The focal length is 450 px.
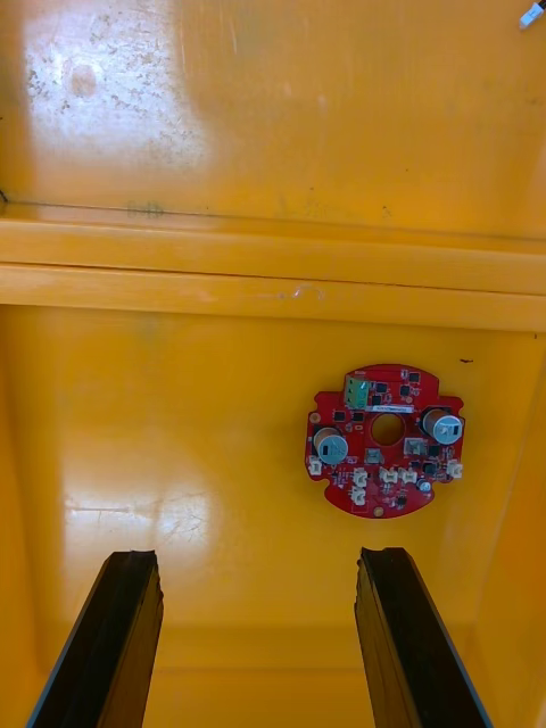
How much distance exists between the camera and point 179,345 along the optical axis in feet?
0.784

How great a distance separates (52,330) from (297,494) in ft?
0.551

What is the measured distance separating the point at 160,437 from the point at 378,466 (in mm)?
125

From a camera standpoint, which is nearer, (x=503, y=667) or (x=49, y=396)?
(x=49, y=396)

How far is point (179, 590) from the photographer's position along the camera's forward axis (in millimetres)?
290

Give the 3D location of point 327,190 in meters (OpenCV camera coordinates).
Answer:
(0.032, -0.080, 0.219)

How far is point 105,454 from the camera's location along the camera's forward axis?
257 millimetres

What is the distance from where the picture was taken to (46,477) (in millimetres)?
259

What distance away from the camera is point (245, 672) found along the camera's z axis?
31.6 centimetres

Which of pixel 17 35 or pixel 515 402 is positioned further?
pixel 515 402

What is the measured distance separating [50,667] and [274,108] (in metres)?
0.376

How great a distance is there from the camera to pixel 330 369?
24.8 centimetres

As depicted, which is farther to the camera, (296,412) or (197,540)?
(197,540)

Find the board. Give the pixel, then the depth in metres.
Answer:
(383,440), 0.258 metres

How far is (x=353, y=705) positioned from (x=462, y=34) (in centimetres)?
41.2

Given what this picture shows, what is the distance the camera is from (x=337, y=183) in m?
0.219

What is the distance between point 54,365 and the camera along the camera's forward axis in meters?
0.239

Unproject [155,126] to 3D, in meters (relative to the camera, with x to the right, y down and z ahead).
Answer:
(-0.050, -0.105, 0.207)
